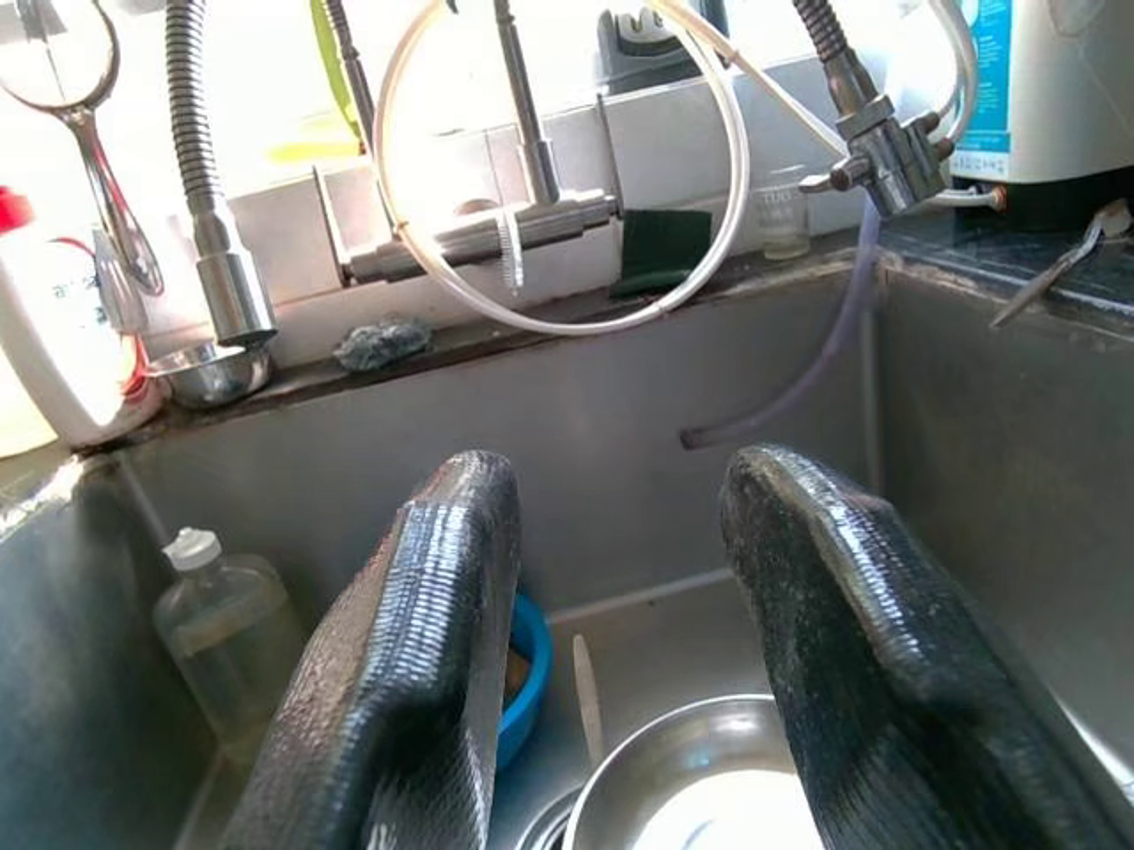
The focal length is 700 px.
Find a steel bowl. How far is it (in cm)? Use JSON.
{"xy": [206, 376], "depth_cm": 46.2}
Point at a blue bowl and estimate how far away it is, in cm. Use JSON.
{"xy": [528, 629], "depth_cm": 47.9}
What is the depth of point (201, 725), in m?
0.469
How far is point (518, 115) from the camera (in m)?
0.444
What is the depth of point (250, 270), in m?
0.274
